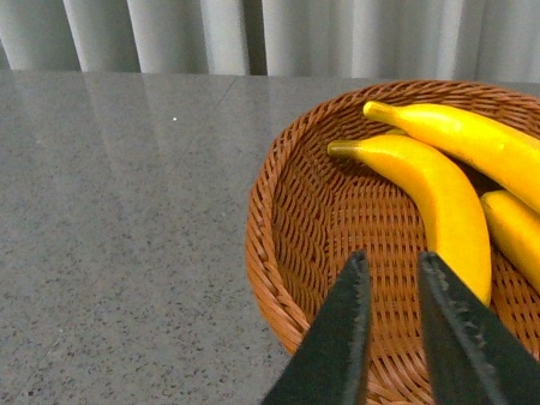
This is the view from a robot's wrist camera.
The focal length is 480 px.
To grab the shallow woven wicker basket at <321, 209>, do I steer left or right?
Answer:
left
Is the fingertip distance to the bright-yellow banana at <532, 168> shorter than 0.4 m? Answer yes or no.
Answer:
yes
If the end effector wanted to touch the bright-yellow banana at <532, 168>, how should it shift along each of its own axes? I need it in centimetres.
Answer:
10.9 cm to the right / 8.0 cm down / 16.9 cm forward
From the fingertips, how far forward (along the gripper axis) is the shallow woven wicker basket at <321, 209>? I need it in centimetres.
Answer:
20.9 cm
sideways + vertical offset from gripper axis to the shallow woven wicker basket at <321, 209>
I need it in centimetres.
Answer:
2.1 cm to the left / 14.1 cm down
